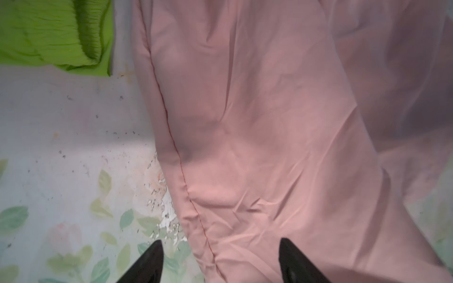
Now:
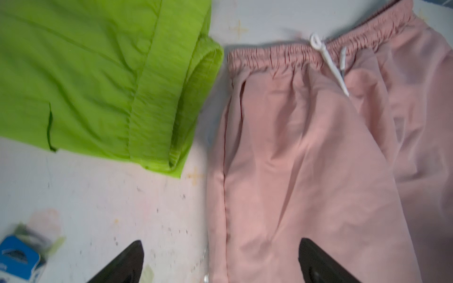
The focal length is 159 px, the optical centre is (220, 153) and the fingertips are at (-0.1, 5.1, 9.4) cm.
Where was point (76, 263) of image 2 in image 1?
[28, 181]
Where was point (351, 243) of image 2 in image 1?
[289, 90]
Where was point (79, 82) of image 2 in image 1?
out of view
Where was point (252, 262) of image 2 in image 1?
[199, 133]
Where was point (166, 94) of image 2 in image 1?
out of view
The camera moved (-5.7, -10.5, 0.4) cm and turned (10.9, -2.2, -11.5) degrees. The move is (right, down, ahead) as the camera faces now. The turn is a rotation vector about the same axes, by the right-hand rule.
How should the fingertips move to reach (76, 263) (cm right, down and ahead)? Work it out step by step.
Same point in image 1: (28, 181)
Lens distortion: small
Corrected for the turn = (28, 181) rotated by (-10.9, 2.2, 11.5) degrees = (33, 173)
Parallax in y = 173 - 263 = -90 px
Pixels from centre = 173 - 153 = 20 px
Depth = (focal length * move down - pixels from centre * move ahead) / parallax = (159 * (-10.5) - 20 * 0.4) / (-90) = (-1669.5 - 8) / (-90) = -1677.5 / (-90) = 18.6 cm
Right of the camera ≈ -17.0 cm
Down from the camera ≈ 11.9 cm
From the fingertips = (right, down, depth) - fingertips = (-17.0, 11.9, 18.6) - (-0.1, 5.1, 9.4) = (-16.9, 6.8, 9.2) cm
Between the fingers? no
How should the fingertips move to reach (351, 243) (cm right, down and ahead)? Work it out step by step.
Same point in image 1: (289, 90)
Lens distortion: small, but non-square pixels can throw off triangulation
Depth by eye ≈ 17.5 cm
Right of the camera ≈ 14.6 cm
Down from the camera ≈ 9.2 cm
From the fingertips = (right, down, depth) - fingertips = (14.6, 9.2, 17.5) - (-0.1, 5.1, 9.4) = (14.7, 4.1, 8.1) cm
Between the fingers? no
